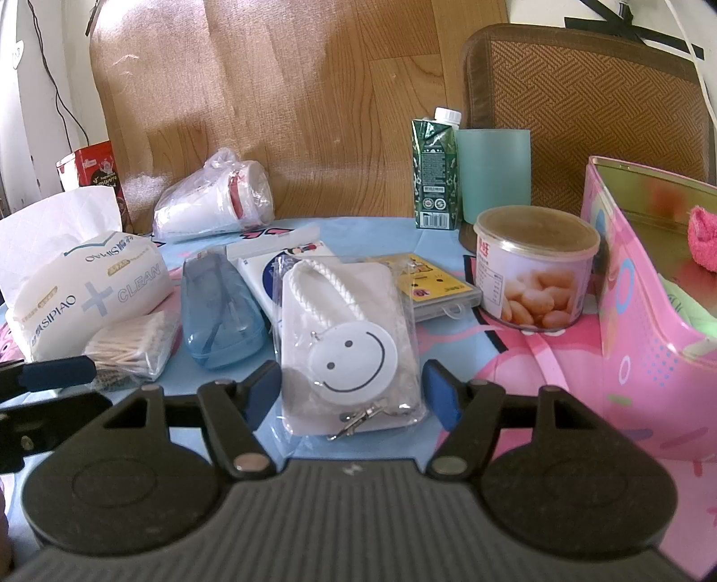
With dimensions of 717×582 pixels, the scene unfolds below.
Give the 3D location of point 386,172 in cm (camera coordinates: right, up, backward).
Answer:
(4.6, 15.2, -41.5)

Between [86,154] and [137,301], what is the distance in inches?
14.51

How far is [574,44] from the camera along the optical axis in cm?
22.9

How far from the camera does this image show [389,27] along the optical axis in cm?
30.2

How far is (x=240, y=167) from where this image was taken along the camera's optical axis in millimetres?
376

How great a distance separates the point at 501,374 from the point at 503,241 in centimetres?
7.3

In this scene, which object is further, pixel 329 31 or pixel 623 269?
pixel 329 31

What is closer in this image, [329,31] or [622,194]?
[622,194]

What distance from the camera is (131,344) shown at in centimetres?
18.4

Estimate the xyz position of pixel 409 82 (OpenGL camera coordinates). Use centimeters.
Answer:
(7.0, 25.0, -34.3)

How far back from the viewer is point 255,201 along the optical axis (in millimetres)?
376

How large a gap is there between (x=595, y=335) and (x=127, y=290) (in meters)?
0.345

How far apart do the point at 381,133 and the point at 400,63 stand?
0.097 metres

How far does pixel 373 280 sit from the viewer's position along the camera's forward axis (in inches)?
6.68

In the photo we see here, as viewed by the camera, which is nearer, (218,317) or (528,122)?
(218,317)

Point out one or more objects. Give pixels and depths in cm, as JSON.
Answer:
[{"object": "can", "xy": [536, 268], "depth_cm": 16.5}, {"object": "tissue pack", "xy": [84, 286], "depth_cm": 20.1}, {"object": "green carton", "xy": [435, 179], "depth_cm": 32.7}]

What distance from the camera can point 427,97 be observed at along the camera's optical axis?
0.349 metres

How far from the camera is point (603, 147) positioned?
274 mm
